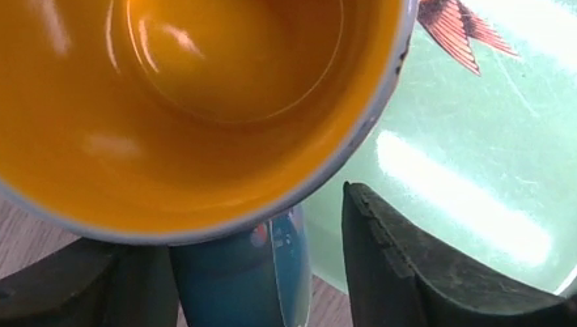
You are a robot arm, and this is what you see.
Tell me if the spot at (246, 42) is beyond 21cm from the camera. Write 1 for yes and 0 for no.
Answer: 0
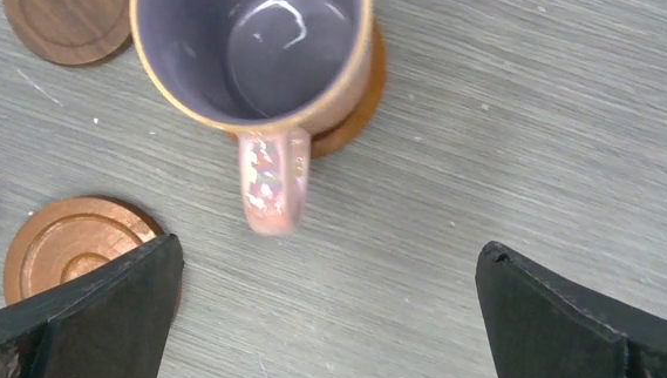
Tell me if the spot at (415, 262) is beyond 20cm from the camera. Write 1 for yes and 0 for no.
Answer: 1
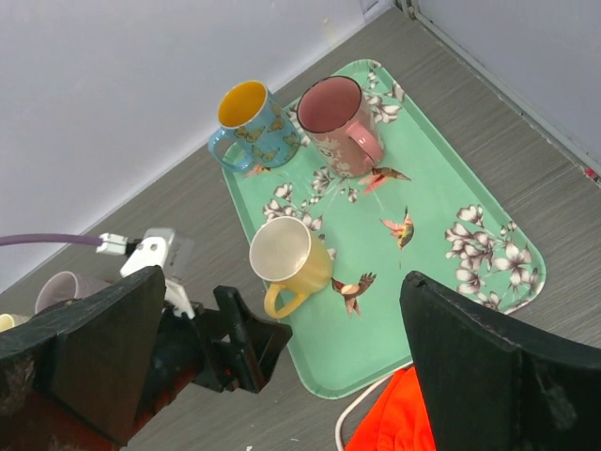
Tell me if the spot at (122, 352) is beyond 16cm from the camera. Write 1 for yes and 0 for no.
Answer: 0
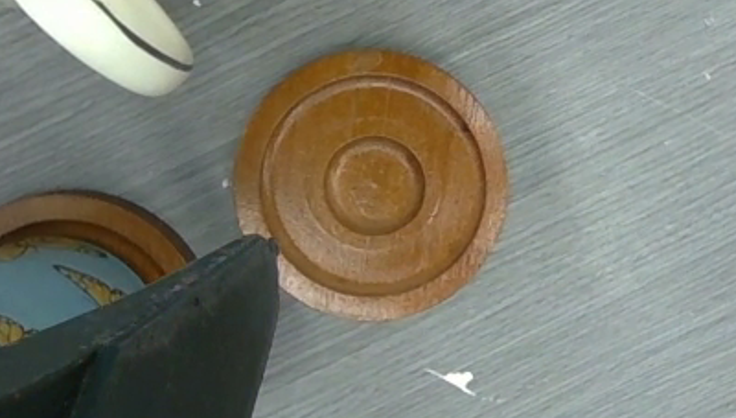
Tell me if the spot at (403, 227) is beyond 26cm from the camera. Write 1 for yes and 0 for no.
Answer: 1
